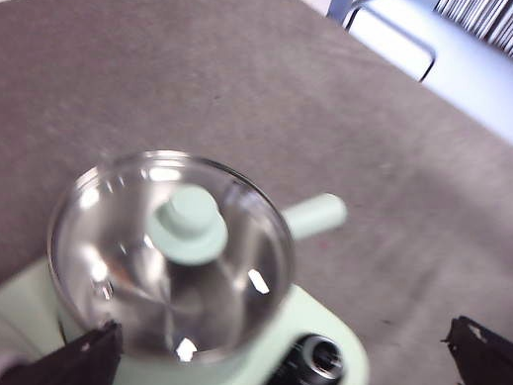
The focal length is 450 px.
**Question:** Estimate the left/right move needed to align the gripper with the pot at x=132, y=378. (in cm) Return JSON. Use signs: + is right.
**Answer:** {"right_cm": -9.6}

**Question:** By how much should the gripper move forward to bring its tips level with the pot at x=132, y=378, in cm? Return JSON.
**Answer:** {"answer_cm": 12.2}

